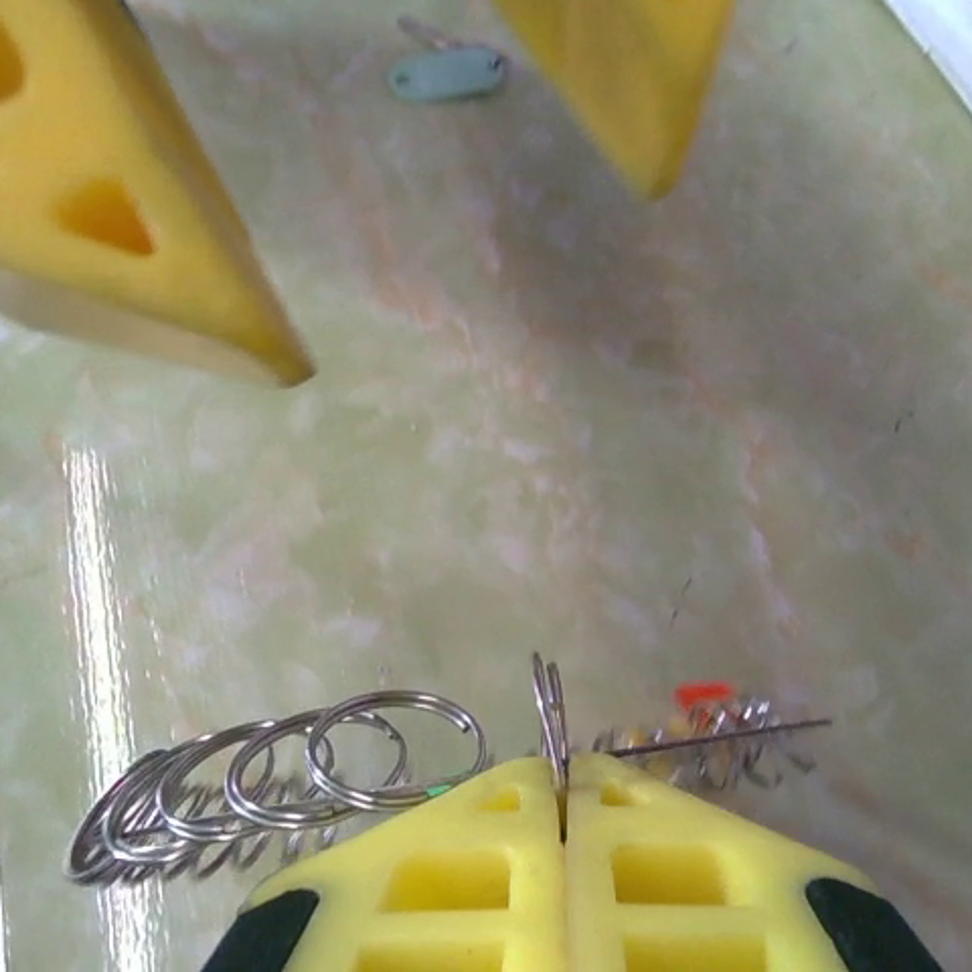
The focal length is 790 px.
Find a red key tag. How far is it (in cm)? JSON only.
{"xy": [703, 693], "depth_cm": 26.7}
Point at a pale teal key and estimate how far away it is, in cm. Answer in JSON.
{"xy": [444, 75], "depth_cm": 33.6}
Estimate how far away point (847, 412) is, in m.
0.310
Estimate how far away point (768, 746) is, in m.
0.264
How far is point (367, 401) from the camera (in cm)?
28.7
